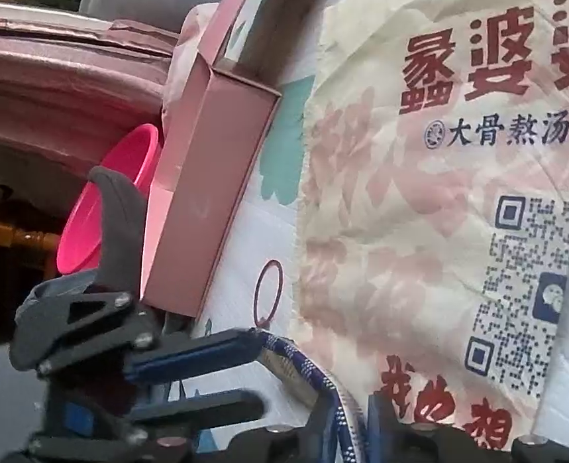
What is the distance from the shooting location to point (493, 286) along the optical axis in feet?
0.399

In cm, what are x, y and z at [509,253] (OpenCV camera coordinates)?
(5.8, 0.5, 11.9)

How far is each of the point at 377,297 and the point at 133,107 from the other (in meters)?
0.866

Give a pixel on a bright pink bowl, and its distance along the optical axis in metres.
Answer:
(84, 229), 0.969 metres

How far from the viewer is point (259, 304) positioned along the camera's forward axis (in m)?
0.311

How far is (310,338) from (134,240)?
18.72 inches

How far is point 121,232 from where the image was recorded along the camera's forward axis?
0.639 metres

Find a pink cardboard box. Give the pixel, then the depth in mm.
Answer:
(212,177), 411 mm

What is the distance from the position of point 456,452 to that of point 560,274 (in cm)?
5.1

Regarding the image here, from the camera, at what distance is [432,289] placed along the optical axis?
14.2 cm

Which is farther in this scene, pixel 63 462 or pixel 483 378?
pixel 63 462

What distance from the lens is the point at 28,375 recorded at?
0.208m

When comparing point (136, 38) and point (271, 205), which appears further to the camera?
point (136, 38)

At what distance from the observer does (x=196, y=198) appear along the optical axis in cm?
41.5

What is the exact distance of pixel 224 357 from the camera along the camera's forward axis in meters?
0.177

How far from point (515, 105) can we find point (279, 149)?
24.3 centimetres

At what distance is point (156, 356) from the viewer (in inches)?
7.09

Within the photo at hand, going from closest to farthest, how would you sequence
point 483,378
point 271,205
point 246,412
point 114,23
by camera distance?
point 483,378
point 246,412
point 271,205
point 114,23

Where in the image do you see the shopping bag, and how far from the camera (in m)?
(444, 184), 0.143 m

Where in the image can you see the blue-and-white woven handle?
(344, 418)

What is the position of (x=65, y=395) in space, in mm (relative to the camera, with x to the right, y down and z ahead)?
(-101, 69, 199)
